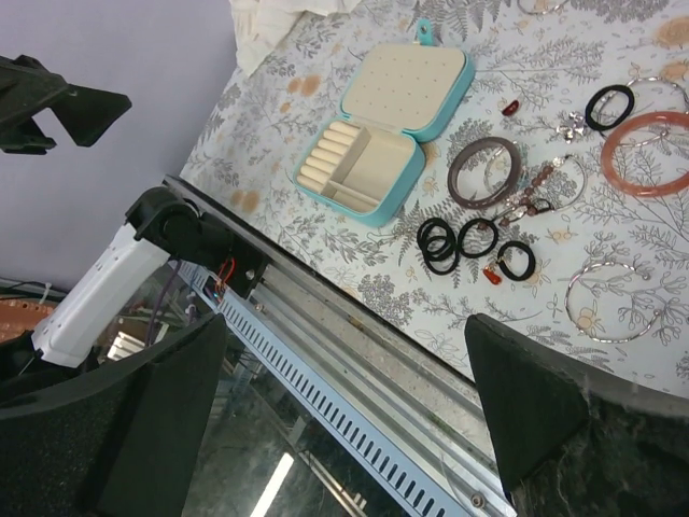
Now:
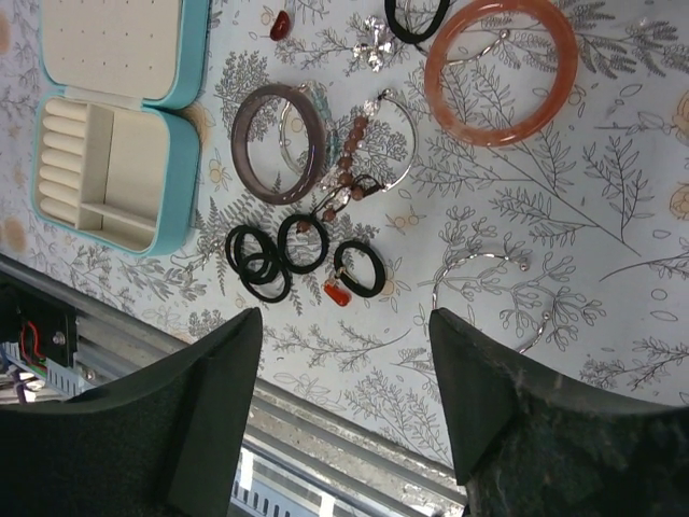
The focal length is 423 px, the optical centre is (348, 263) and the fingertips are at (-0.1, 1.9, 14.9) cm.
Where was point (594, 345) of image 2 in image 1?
out of view
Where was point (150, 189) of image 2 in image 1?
[379, 184]
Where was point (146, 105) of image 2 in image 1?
[404, 132]
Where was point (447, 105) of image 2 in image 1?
[613, 169]
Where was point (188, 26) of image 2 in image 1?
[452, 97]
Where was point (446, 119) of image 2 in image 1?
[610, 175]
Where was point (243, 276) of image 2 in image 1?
[423, 251]
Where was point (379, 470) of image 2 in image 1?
[479, 422]
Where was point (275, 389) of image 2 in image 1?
[411, 342]
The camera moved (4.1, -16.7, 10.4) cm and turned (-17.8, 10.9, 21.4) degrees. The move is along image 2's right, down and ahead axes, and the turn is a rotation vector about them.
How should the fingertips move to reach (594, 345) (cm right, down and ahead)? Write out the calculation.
Same point in image 1: out of view, so can't triangulate
Depth by eye: about 22.6 cm
Right of the camera: about 13.3 cm
Down from the camera: about 4.4 cm
Offset = (right, down, depth) - fingertips = (13.3, 4.4, 22.6) - (-0.1, 1.9, 14.9) = (13.4, 2.5, 7.7) cm
If I closed now, would that point be between the fingertips? no
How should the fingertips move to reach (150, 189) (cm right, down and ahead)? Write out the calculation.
Same point in image 1: (379, 184)
Lens distortion: small
Corrected for the turn = (379, 184) rotated by (17.8, -10.9, -21.4) degrees = (236, 45)
Disparity in y = 45 - 189 = -144 px
Pixels from centre = 45 - 263 = -218 px
Depth = (focal length * move down - pixels from centre * move ahead) / disparity = (423 * (-16.7) - (-218) * 10.4) / (-144) = (-7064.1 - (-2267.2)) / (-144) = -4796.9 / (-144) = 33.3 cm
Right of the camera = (x - centre x) * depth / focal length = (150 - 348) * 33.3 / 423 = -15.6 cm
Down from the camera = (y - centre y) * depth / focal length = (189 - 263) * 33.3 / 423 = -5.8 cm
Offset = (right, down, depth) - fingertips = (-15.6, -5.8, 33.3) - (-0.1, 1.9, 14.9) = (-15.5, -7.7, 18.4) cm
If I closed now, would that point be between the fingertips? no
